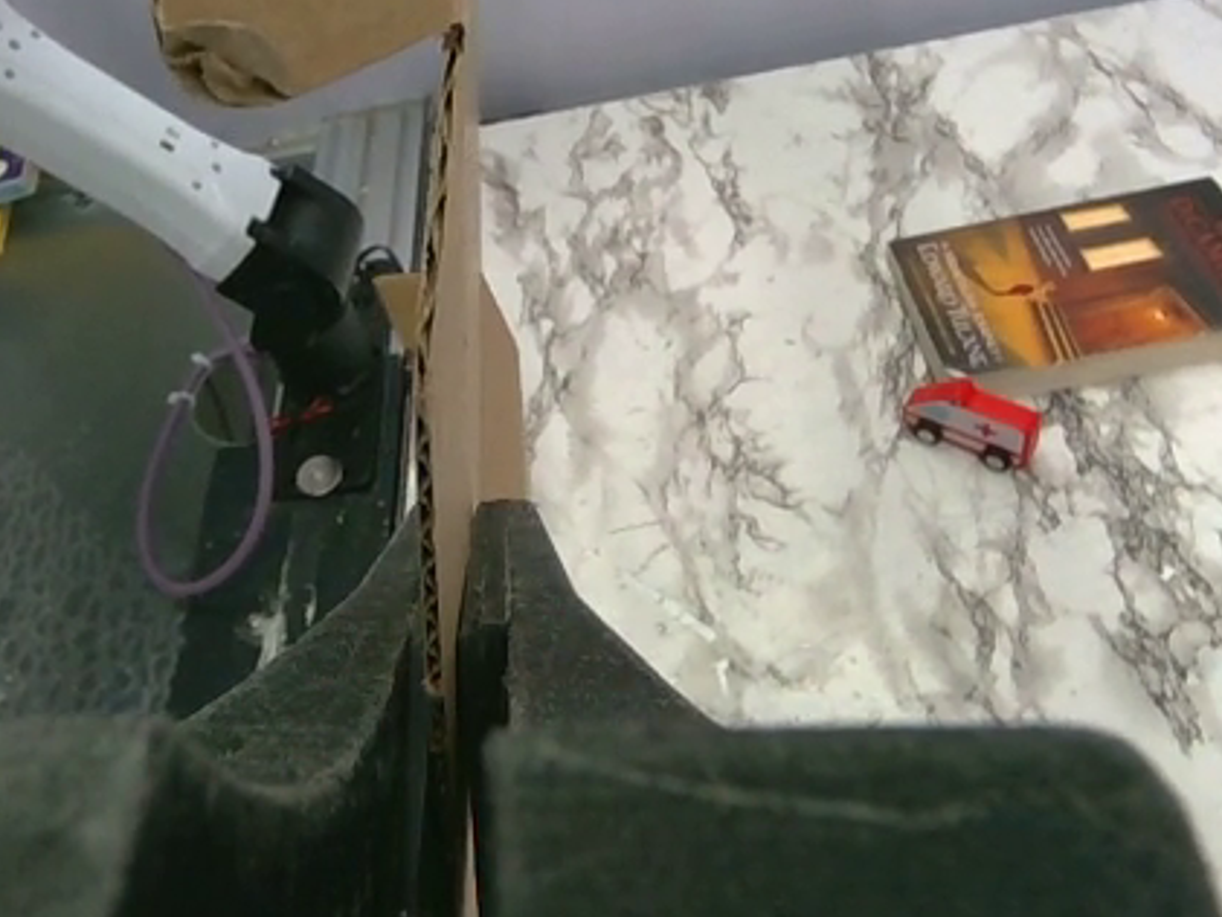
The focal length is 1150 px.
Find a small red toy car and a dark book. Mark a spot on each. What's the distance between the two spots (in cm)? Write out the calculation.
Small red toy car: pixel (956, 410), depth ≈ 60.5 cm
Dark book: pixel (1104, 291), depth ≈ 65.0 cm
Difference across the image ≈ 12.2 cm
Depth difference = 65.0 - 60.5 = 4.5 cm
Straight-line distance = sqrt(difference across the image^2 + depth difference^2) = sqrt(12.2^2 + 4.5^2) = 13.0 cm
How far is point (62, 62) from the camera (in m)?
0.597
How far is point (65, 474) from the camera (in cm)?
77.0
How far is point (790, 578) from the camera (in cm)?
60.2
